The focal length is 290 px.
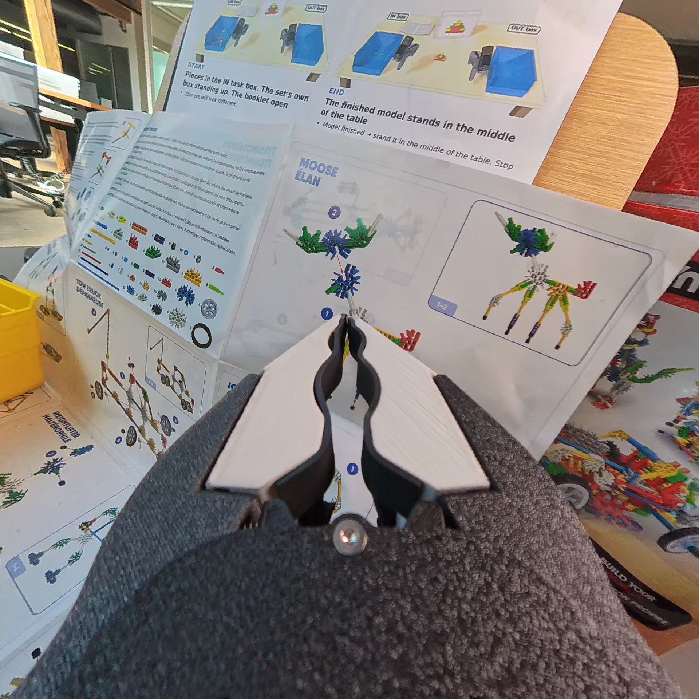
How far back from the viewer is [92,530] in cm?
21.2

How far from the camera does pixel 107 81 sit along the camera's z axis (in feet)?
15.85

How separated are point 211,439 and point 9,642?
8.76 inches

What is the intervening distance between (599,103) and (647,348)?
0.511ft

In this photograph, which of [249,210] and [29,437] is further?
[29,437]

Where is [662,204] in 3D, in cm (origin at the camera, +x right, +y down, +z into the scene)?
(19.3, -9.0, 18.1)

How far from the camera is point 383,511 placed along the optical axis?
16.3 cm

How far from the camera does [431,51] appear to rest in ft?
0.55

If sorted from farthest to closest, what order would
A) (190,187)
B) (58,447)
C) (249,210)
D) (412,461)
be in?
(58,447), (190,187), (249,210), (412,461)

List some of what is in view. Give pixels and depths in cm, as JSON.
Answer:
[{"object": "wooden board", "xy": [612, 113], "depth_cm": 14.4}, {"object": "printed guide page", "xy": [378, 75], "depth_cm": 17.7}, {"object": "yellow bin", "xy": [15, 340], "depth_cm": 26.3}, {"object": "raised instruction sheet", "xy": [378, 234], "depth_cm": 14.8}, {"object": "red toy box", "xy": [673, 151], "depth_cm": 17.5}]

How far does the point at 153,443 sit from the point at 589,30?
0.39 meters

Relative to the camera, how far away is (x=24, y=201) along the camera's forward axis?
2.73 meters

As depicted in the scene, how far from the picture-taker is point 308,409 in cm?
8.3

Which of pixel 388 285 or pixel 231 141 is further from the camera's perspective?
pixel 231 141

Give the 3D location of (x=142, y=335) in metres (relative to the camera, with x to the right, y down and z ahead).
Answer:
(-0.160, -0.011, 0.226)

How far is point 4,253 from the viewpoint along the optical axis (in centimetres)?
51.6

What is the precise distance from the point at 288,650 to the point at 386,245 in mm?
145

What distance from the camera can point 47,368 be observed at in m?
0.31
